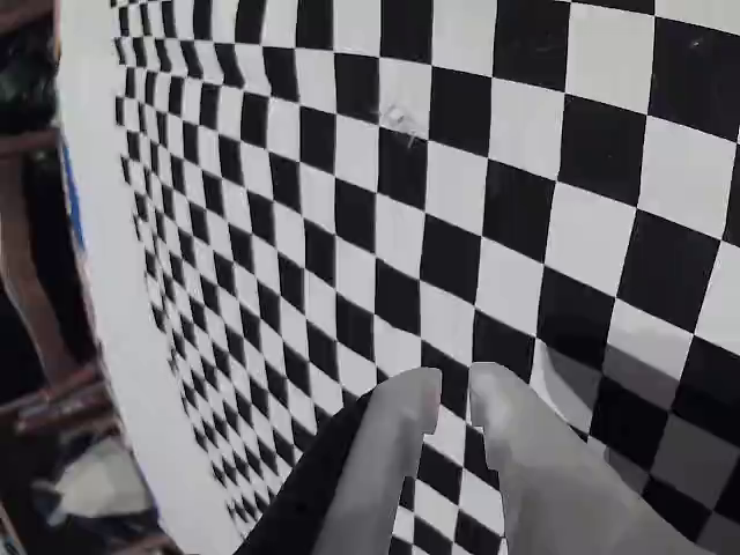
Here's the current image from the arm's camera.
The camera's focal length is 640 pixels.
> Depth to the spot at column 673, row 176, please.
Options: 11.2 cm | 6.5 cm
11.2 cm
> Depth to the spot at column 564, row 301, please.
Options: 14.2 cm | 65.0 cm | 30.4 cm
14.2 cm
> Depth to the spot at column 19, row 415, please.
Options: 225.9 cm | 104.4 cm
104.4 cm
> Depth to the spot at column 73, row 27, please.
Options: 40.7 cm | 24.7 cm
40.7 cm
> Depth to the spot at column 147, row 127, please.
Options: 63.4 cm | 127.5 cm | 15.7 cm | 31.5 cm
31.5 cm
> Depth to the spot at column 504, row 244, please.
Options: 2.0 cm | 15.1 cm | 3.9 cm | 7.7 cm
15.1 cm
